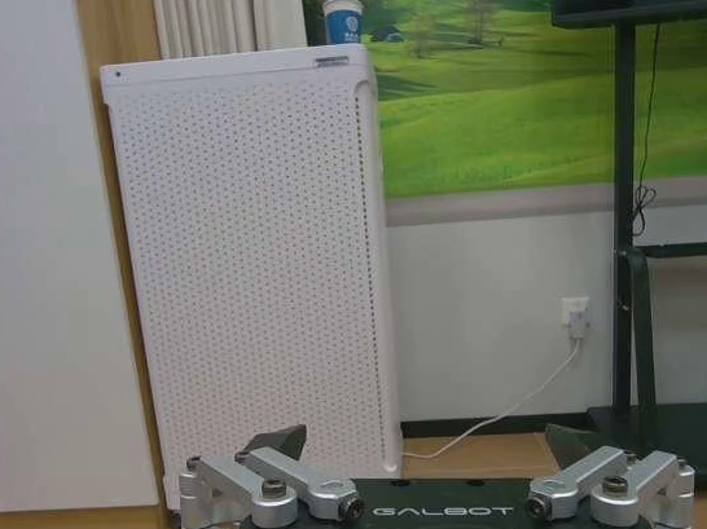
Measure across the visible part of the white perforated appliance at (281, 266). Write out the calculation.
Physical size ≈ 55.2 cm
Edges: (136, 287), (386, 252)
Size in the image = √((386 − 136)² + (287 − 252)²) = 252 px
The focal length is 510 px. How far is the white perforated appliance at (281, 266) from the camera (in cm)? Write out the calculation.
Distance = focal length × physical size ÷ size in the image = 510 × 55.2 ÷ 252 = 111.7 cm
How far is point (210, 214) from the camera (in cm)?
107.5
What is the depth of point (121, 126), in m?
1.05
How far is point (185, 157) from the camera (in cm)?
105.6
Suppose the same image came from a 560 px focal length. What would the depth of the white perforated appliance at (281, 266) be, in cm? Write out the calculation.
Distance = focal length × physical size ÷ size in the image = 560 × 55.2 ÷ 252 = 122.7 cm
